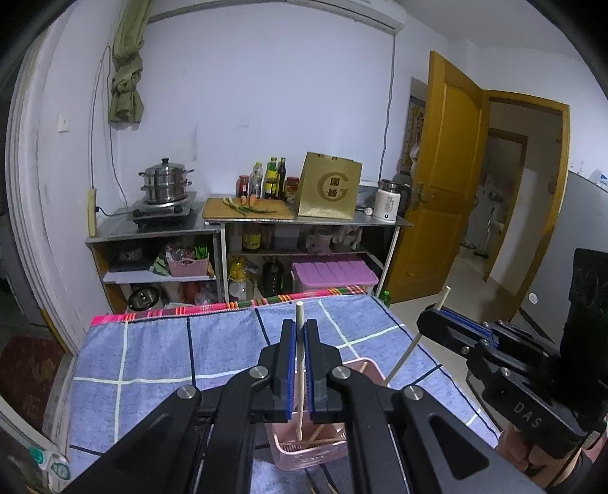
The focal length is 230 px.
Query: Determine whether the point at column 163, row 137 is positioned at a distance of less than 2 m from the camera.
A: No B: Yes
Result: B
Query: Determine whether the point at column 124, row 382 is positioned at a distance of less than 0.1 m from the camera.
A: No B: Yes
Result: A
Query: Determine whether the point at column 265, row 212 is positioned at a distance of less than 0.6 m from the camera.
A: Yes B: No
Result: B
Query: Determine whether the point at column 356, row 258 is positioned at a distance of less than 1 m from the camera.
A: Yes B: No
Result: B
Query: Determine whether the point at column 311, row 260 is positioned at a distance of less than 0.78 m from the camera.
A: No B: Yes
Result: A
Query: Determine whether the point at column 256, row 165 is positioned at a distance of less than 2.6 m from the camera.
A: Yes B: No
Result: A
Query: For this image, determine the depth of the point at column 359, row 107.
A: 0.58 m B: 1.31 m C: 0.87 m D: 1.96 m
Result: B
